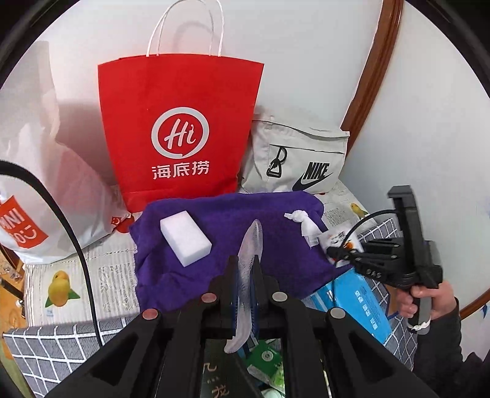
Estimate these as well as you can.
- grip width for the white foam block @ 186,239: 0.055 m
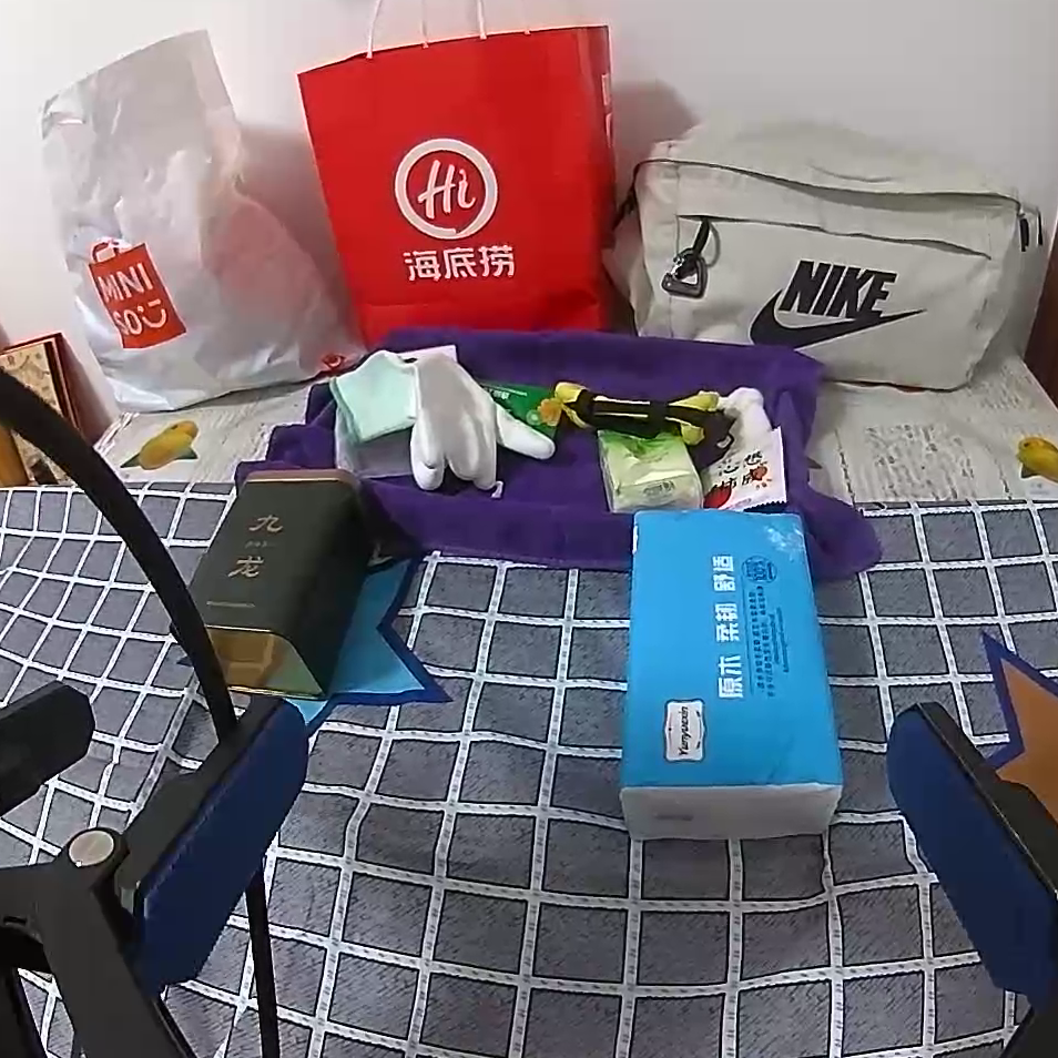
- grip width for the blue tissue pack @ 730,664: 0.086 m
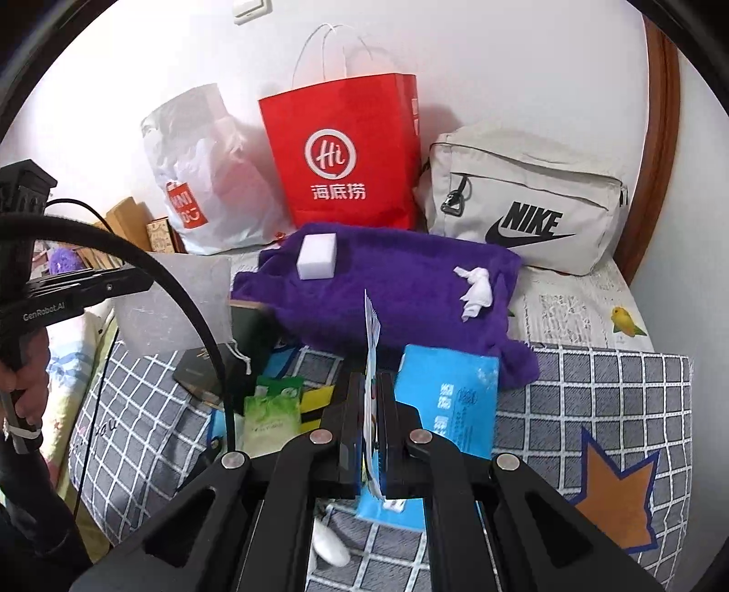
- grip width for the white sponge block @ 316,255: 0.056 m
